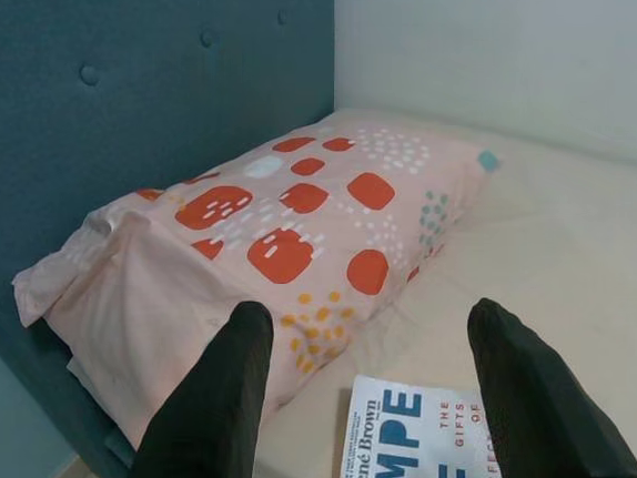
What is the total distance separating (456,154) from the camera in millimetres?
698

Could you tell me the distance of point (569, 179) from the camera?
83.1cm

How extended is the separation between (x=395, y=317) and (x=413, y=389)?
0.455 ft

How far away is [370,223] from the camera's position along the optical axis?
0.566 metres

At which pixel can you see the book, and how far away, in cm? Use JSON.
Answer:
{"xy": [420, 454], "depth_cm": 43.7}

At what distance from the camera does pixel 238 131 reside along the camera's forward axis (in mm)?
845

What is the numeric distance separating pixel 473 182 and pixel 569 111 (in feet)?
1.170

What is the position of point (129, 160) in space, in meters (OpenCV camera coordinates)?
(-0.267, -0.111, 0.653)

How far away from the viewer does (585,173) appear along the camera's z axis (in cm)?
84.8

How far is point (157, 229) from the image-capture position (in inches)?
18.77

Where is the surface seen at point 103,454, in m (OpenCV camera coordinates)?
(-0.367, 0.369, 0.780)

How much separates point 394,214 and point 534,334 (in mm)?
504

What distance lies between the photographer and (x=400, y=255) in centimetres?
57.8

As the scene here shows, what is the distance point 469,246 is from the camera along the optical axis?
0.710m

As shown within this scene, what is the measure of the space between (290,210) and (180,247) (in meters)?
0.142

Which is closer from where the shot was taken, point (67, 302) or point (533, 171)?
point (67, 302)

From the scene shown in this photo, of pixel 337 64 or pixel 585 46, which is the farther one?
pixel 337 64

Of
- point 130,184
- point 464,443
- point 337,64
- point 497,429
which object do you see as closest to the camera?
point 497,429
